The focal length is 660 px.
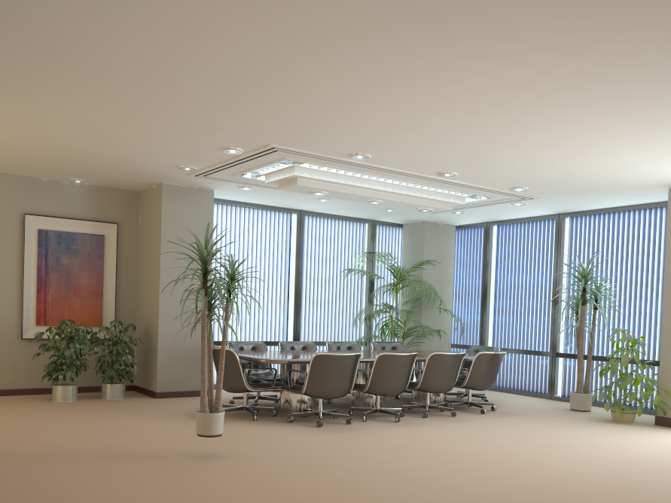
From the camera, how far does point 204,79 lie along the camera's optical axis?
521 cm

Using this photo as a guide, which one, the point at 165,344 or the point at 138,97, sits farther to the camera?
the point at 165,344

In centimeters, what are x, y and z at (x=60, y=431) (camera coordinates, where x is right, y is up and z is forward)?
(-281, -182, 657)

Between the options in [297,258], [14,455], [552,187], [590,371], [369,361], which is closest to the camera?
[14,455]

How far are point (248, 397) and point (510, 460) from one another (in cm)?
404

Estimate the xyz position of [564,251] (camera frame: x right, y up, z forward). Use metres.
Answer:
(3.73, 0.00, 10.98)

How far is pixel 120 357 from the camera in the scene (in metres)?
9.07

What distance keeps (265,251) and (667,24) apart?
799cm

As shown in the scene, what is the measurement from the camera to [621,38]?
425 cm

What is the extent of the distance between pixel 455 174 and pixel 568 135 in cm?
192

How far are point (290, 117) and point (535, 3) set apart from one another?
275 centimetres

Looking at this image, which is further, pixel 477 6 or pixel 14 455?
pixel 14 455

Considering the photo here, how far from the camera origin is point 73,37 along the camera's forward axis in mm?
4492

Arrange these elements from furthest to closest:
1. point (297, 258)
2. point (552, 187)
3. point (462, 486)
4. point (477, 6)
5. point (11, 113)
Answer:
point (297, 258), point (552, 187), point (11, 113), point (462, 486), point (477, 6)

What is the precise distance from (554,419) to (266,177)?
4903 millimetres

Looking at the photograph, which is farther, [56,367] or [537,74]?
[56,367]

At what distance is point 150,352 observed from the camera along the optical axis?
9.46 metres

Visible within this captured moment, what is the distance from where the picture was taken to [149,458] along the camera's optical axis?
553 cm

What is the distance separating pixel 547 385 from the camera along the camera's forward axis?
11.0 meters

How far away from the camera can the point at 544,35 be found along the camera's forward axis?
4248 mm

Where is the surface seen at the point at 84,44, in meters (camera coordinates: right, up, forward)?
(-1.68, 1.37, 4.61)

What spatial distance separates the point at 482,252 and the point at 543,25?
8530 mm

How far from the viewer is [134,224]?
10130 millimetres
